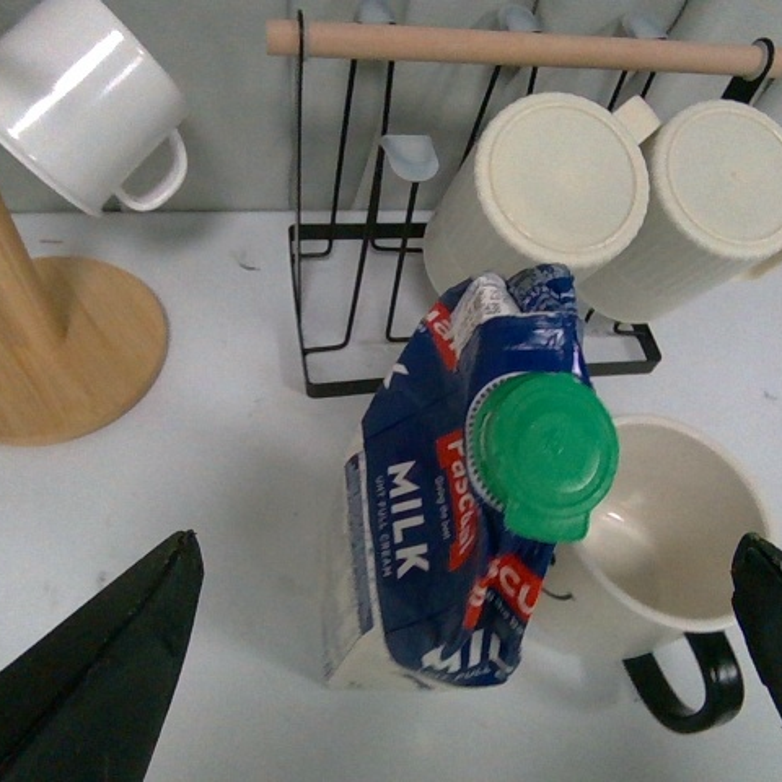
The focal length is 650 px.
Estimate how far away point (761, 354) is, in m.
0.446
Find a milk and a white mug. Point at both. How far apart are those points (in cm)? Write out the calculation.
Milk: pixel (437, 546), depth ≈ 19.1 cm
White mug: pixel (79, 98), depth ≈ 24.9 cm
Difference in the image plane ≈ 20.9 cm
Depth difference = 24.9 − 19.1 = 5.8 cm
Straight-line distance = √(difference in the image plane² + depth difference²) = √(20.9² + 5.8²) = 21.7 cm
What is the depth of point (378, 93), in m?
0.337
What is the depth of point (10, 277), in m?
0.299
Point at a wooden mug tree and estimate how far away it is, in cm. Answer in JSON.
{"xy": [39, 334], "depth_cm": 33.4}
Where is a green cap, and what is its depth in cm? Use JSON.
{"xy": [541, 455], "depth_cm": 13.8}
